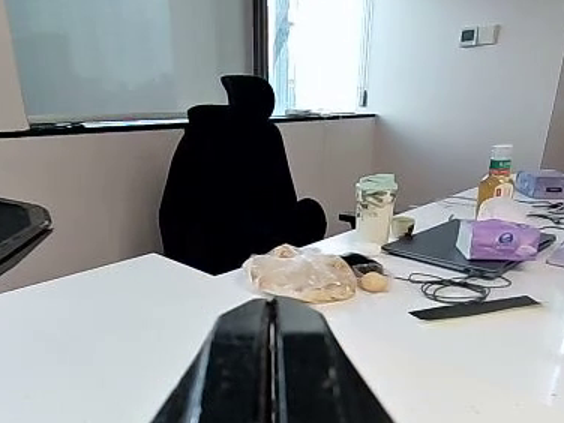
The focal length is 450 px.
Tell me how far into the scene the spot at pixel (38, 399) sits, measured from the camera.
46.8 centimetres.
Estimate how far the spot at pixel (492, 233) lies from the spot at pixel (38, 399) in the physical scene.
77.0 centimetres.
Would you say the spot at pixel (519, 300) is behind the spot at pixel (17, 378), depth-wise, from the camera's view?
Yes.
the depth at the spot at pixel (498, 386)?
48.8 centimetres.
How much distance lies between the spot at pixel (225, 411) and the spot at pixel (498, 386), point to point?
52.6 centimetres.
